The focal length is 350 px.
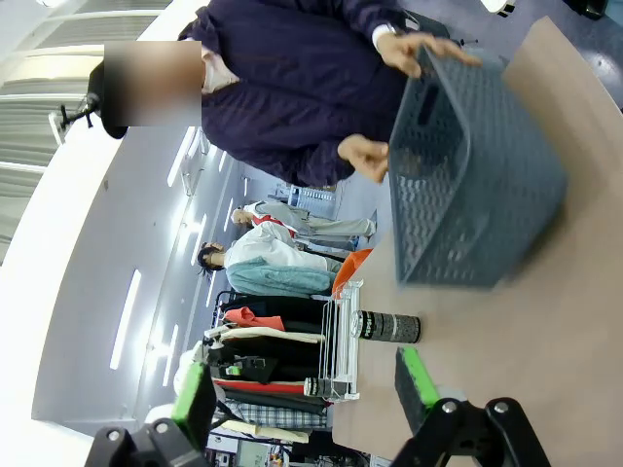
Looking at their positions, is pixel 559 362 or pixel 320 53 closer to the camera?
pixel 559 362

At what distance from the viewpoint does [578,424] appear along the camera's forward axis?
0.947 ft

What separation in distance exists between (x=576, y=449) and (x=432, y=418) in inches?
15.15

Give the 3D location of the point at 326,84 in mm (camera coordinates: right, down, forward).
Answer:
(45, -358, 738)

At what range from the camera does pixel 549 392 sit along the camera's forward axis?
0.372 metres

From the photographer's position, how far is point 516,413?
0.086 m

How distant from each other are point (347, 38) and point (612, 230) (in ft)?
2.147

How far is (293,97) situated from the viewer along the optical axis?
76.2 centimetres

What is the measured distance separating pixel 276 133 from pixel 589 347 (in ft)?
2.431

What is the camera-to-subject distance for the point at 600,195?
0.337 m

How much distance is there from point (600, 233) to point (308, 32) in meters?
0.688

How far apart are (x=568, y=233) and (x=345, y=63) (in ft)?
1.869

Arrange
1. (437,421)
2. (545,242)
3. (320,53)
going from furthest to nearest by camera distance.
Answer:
(320,53)
(545,242)
(437,421)

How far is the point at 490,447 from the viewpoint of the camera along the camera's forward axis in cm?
8.6

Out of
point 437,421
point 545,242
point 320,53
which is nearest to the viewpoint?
point 437,421

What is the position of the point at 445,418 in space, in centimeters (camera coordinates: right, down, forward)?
(4.1, 5.1, 9.0)

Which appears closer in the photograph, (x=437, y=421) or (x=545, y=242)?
(x=437, y=421)

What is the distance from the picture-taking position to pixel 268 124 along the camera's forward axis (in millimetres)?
789

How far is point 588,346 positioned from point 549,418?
0.116 meters

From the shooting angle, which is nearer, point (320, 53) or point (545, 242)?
point (545, 242)

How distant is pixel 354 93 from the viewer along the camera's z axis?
744 mm

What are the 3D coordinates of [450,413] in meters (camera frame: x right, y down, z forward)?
(0.043, 0.050, 0.092)

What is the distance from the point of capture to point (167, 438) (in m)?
0.087
